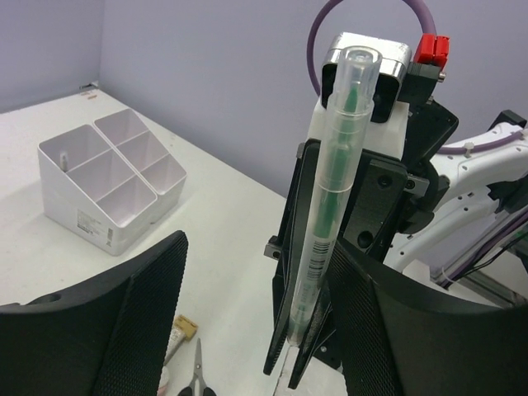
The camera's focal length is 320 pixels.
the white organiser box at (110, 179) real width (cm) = 21.4
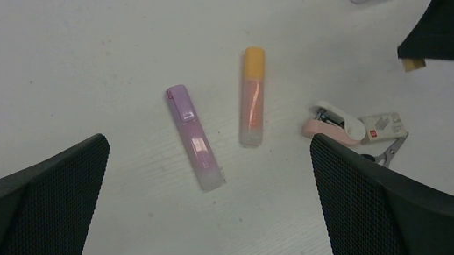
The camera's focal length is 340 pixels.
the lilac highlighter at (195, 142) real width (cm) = 2.4
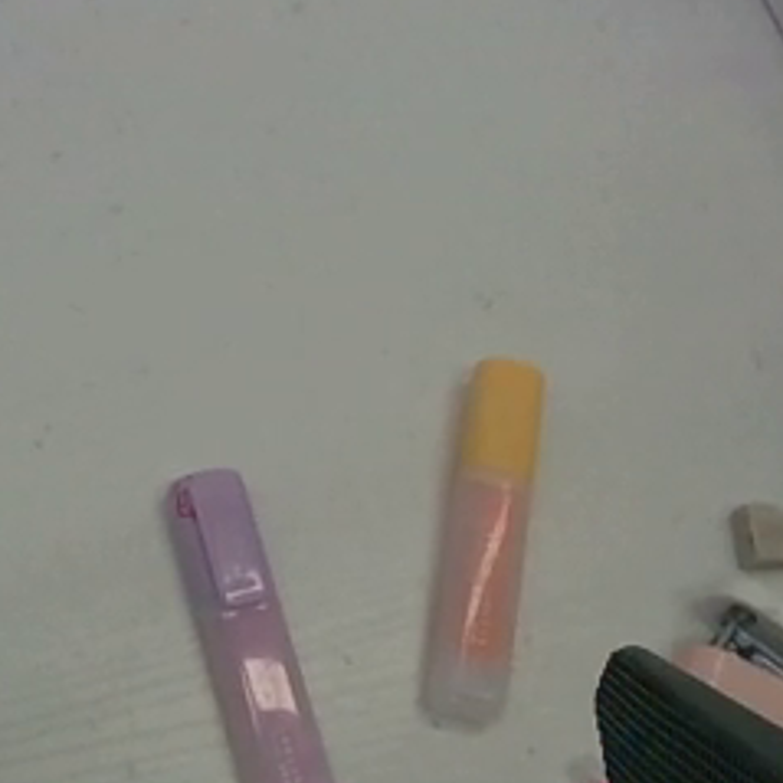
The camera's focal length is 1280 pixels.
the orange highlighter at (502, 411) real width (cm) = 2.5
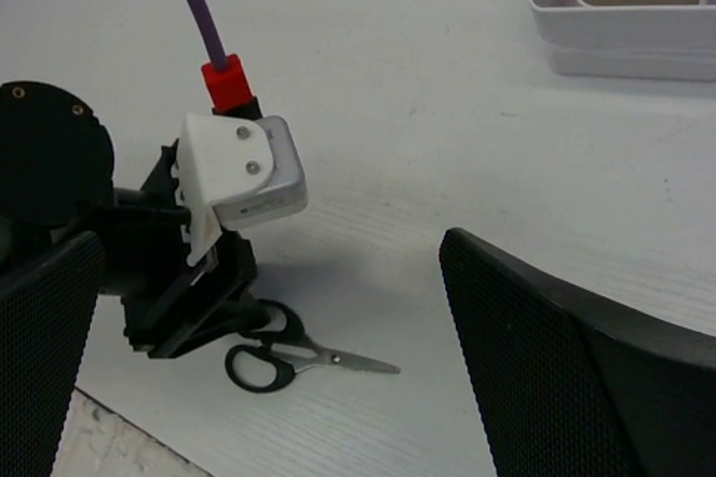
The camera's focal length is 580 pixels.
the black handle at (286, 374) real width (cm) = 2.8
